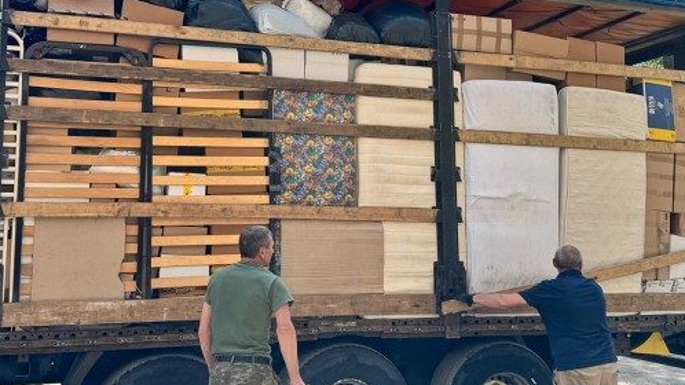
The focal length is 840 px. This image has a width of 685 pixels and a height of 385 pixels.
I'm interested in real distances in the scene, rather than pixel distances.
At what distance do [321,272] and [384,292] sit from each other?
49 centimetres

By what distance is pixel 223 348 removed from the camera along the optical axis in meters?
4.47

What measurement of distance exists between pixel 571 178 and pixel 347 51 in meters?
1.96

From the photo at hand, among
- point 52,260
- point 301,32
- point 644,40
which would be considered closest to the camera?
point 52,260

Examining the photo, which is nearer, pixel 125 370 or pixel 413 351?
pixel 125 370

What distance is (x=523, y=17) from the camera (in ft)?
23.1

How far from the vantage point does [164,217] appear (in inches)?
204

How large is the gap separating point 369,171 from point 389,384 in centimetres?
148

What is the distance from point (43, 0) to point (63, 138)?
898mm

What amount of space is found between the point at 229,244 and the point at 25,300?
1284 millimetres

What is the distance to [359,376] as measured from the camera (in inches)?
226

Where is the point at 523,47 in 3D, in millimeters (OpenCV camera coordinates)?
(1370, -1103, 6397)

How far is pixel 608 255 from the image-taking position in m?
6.42

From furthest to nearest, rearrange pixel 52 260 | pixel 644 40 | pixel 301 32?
pixel 644 40 → pixel 301 32 → pixel 52 260

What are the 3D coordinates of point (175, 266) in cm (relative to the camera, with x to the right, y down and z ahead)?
(-105, 46, 521)

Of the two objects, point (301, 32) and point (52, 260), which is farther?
point (301, 32)

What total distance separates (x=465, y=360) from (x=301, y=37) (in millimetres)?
2582

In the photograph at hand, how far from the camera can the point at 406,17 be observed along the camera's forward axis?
6.04 metres

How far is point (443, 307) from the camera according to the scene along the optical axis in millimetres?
5852

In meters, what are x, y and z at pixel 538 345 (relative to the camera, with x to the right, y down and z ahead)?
(1.52, 1.19, 6.60)

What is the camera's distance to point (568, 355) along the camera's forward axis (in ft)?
17.2

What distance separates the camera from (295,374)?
449cm
